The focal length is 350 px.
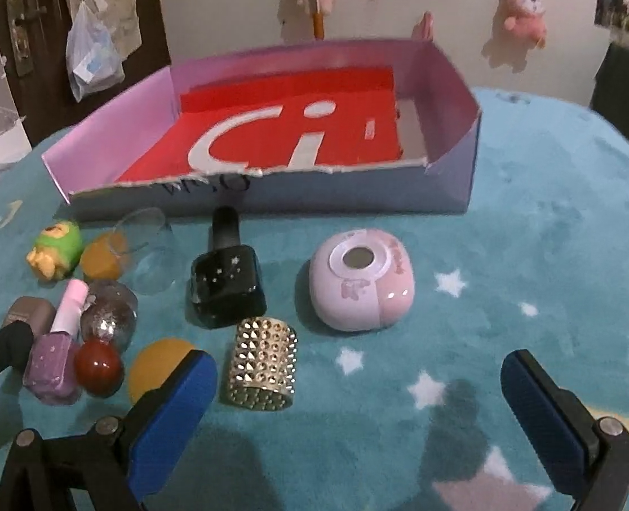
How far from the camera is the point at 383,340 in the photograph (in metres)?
0.144

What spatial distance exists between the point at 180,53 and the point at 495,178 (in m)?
1.488

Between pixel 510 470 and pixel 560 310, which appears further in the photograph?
pixel 560 310

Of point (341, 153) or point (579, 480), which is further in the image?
point (341, 153)

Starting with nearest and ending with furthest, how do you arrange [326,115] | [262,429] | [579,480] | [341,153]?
1. [579,480]
2. [262,429]
3. [341,153]
4. [326,115]

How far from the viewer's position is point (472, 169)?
6.77 inches

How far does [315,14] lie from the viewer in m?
0.953

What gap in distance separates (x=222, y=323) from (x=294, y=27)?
1.302 meters

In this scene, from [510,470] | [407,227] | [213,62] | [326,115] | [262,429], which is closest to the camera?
[510,470]

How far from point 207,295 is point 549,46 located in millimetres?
1458

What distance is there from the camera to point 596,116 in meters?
0.302

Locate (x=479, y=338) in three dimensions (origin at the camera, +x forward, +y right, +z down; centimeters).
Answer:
(13.5, 7.1, 3.7)

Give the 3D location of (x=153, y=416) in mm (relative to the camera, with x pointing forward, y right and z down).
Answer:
(74, -42, 40)

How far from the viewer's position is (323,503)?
0.099m

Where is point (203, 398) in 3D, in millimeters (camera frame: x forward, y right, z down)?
(102, -37, 46)

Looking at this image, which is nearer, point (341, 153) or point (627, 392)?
point (627, 392)

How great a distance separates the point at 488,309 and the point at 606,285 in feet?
0.253

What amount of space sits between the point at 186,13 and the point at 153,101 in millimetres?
1163

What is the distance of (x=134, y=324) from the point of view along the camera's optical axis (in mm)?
162

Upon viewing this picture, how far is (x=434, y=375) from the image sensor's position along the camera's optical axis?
12.8 centimetres

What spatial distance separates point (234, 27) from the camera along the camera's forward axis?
3.713ft

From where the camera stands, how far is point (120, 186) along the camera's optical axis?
0.198 m

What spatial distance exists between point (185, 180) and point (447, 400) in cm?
17.7
